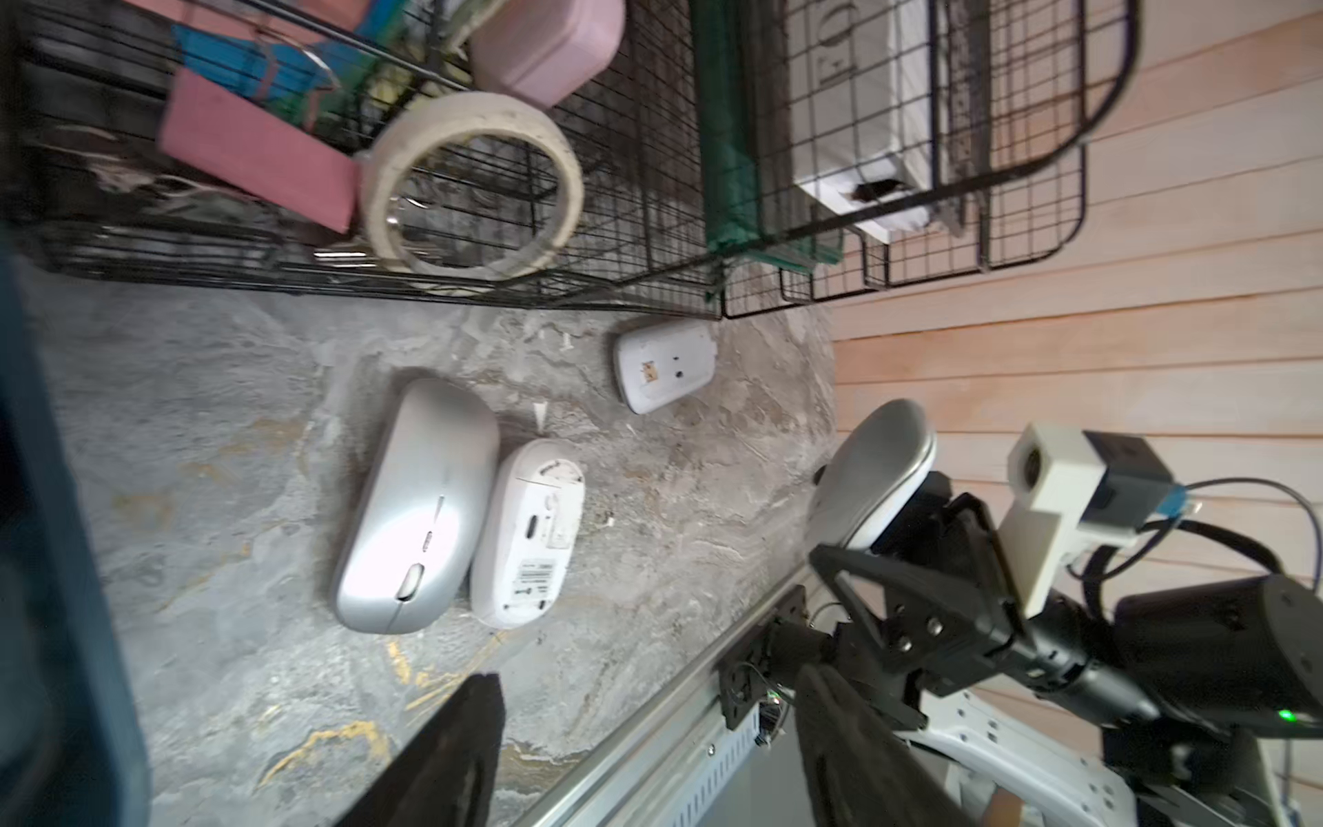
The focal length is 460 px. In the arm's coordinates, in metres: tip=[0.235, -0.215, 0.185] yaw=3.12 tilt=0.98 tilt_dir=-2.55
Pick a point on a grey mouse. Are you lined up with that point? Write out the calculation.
Grey mouse: at (406, 558)
Spot straight below the gripper: (366, 561)
Error right in the image ~ 0.015 m
Error up in the image ~ -0.001 m
Image right, in the arm's axes = (cos(yaw), sin(yaw)) = (cos(3.12), sin(3.12)) = (-1.000, 0.022)
Image up, in the arm's axes = (-sin(yaw), cos(yaw)) = (-0.022, -1.000)
Move = error right * image right + error up * image up = 0.015 * (-1.000, 0.022) + (-0.001) * (-0.022, -1.000) = (-0.015, 0.001) m
Target = tip + move = (0.235, -0.215) + (-0.015, 0.001) = (0.220, -0.214) m
Length of the move = sqrt((-0.015)**2 + 0.001**2) = 0.015 m
Lined up (within 0.02 m)? 0.015 < 0.02, so yes
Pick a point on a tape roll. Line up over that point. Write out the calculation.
Tape roll: at (452, 118)
Spot straight below the gripper: (366, 561)
Error right in the image ~ 0.003 m
Error up in the image ~ 0.150 m
Image right, in the arm's axes = (cos(yaw), sin(yaw)) = (cos(3.12), sin(3.12)) = (-1.000, 0.022)
Image up, in the arm's axes = (-sin(yaw), cos(yaw)) = (-0.022, -1.000)
Move = error right * image right + error up * image up = 0.003 * (-1.000, 0.022) + 0.150 * (-0.022, -1.000) = (-0.006, -0.150) m
Target = tip + move = (0.235, -0.215) + (-0.006, -0.150) = (0.229, -0.365) m
Length of the move = sqrt((-0.006)**2 + (-0.150)**2) = 0.150 m
Lined up to begin with (within 0.02 m)? 0.150 >= 0.02, so no
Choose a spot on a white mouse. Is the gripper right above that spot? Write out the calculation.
White mouse: at (526, 546)
Spot straight below the gripper: (366, 561)
Error right in the image ~ 0.071 m
Error up in the image ~ -0.004 m
Image right, in the arm's axes = (cos(yaw), sin(yaw)) = (cos(3.12), sin(3.12)) = (-1.000, 0.022)
Image up, in the arm's axes = (-sin(yaw), cos(yaw)) = (-0.022, -1.000)
Move = error right * image right + error up * image up = 0.071 * (-1.000, 0.022) + (-0.004) * (-0.022, -1.000) = (-0.071, 0.006) m
Target = tip + move = (0.235, -0.215) + (-0.071, 0.006) = (0.164, -0.209) m
Length of the move = sqrt((-0.071)**2 + 0.006**2) = 0.071 m
Lined up (within 0.02 m)? 0.071 >= 0.02, so no
